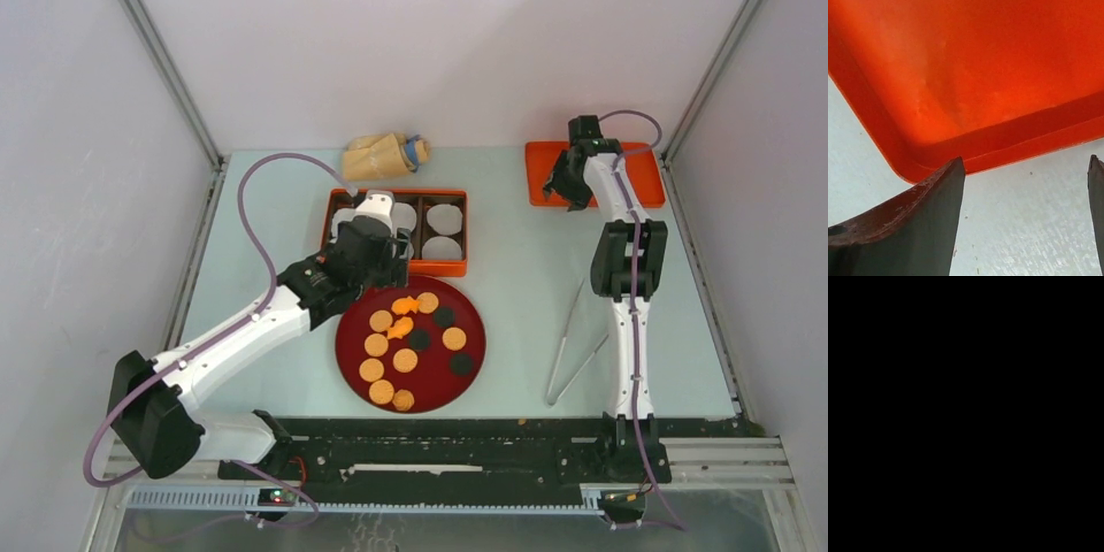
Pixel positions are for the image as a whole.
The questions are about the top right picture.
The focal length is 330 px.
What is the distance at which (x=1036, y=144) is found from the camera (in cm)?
15.5

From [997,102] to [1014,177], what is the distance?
0.041 metres

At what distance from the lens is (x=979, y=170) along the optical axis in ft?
0.545

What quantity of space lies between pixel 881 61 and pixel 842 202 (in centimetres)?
9.7

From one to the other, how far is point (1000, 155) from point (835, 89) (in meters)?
0.091

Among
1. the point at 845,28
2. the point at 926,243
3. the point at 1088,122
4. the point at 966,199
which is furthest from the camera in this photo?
the point at 966,199

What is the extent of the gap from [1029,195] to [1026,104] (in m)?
0.050

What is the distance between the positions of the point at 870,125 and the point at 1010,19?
0.083m

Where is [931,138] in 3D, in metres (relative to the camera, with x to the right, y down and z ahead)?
(-0.016, 0.000, 0.177)

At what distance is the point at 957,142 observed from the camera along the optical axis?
0.568ft

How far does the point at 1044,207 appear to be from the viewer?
0.567ft

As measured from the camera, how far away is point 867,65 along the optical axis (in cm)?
16.9

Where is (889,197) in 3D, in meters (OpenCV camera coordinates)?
(-0.043, 0.034, 0.205)

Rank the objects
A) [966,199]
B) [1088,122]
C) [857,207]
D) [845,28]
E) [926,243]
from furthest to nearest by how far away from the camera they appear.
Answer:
[857,207], [966,199], [845,28], [1088,122], [926,243]

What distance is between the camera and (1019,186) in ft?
0.565

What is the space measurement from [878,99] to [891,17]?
41 mm

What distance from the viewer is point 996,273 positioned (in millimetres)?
204

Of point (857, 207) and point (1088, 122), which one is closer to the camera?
point (1088, 122)

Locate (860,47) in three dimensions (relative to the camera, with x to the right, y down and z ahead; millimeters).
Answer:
(-49, -43, 167)

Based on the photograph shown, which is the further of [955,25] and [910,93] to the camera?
[910,93]

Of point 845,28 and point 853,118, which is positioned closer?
point 845,28

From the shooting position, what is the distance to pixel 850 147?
19.7 cm

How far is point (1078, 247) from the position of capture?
177 mm
